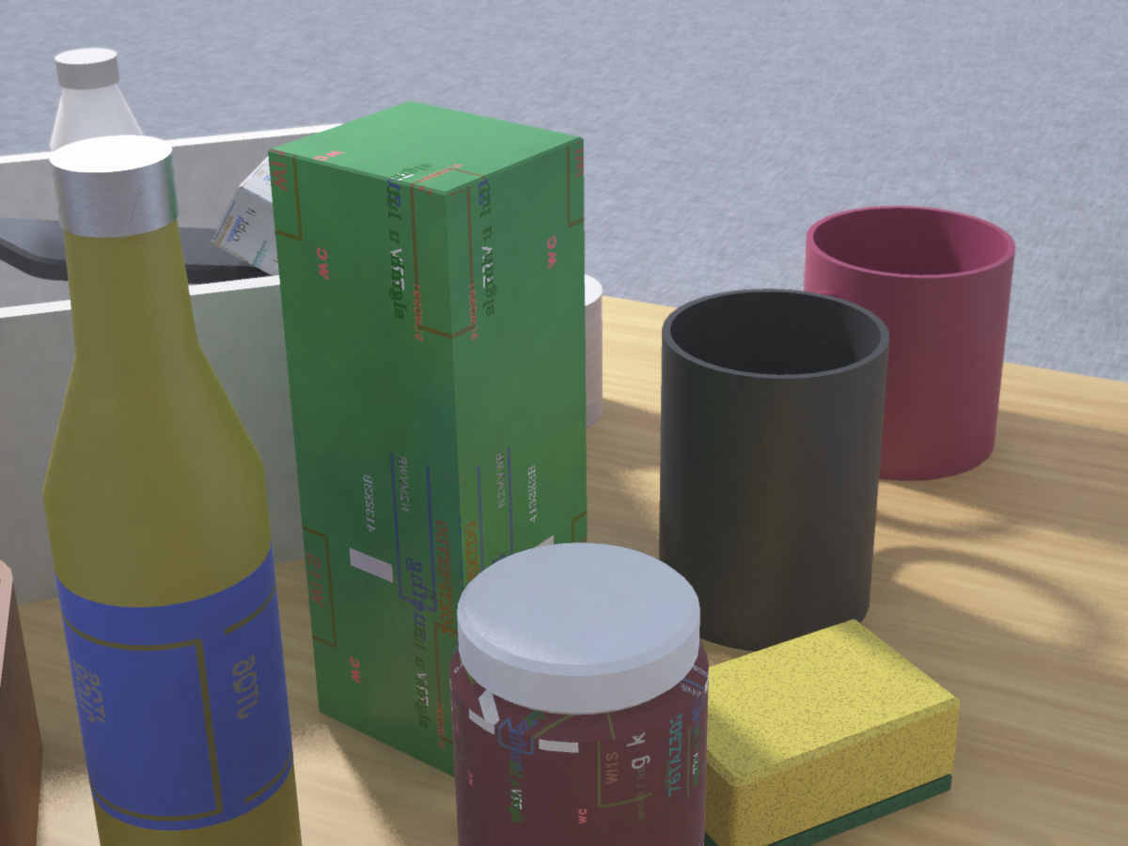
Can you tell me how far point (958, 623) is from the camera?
66.4 cm

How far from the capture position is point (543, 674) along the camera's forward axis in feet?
1.42

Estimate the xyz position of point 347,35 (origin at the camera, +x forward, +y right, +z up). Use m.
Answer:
(4.399, -0.544, 0.974)

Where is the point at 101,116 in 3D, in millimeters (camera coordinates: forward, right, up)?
(876, -231, 153)

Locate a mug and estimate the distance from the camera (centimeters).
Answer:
(772, 460), 61.3 centimeters

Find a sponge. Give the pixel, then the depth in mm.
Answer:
[822, 739], 540 mm

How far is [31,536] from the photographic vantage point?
675mm

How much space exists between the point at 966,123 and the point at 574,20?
49.30 inches

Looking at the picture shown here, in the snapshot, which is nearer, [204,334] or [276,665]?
[276,665]

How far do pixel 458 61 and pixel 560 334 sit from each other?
370.6cm

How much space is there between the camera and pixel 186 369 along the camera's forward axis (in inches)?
18.11

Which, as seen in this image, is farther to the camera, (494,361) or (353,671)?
(353,671)

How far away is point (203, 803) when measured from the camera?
0.50m

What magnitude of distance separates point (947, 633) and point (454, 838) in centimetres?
21.3

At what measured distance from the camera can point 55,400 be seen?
0.66 metres

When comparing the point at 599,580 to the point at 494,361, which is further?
the point at 494,361

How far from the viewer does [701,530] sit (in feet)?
2.09

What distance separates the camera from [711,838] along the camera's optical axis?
54.6cm

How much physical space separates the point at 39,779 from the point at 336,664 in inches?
4.11
